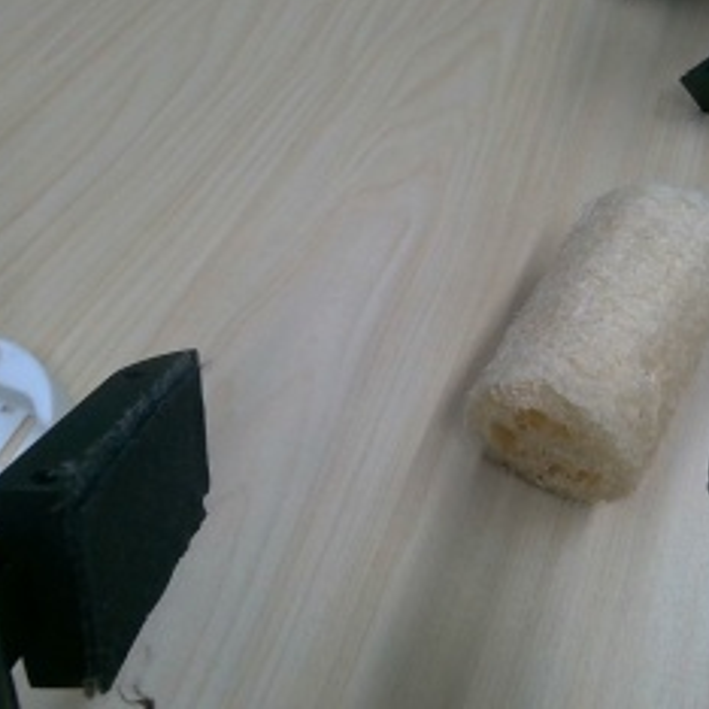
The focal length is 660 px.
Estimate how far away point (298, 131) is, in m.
0.271
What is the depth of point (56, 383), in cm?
20.0
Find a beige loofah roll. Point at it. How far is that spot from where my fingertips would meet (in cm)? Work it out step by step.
Where the fingertips would meet: at (459, 389), depth ≈ 11.4 cm
Beige loofah roll: at (583, 380), depth ≈ 15.1 cm
Forward = object depth − fingertip depth = 15.1 − 11.4 = 3.7 cm
Right of the fingertips ≈ 3.2 cm
Down from the fingertips ≈ 0.0 cm
Distance = √(forward² + right² + down²) = √(3.7² + 3.2² + 0.0²) = 4.9 cm
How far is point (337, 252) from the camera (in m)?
0.235
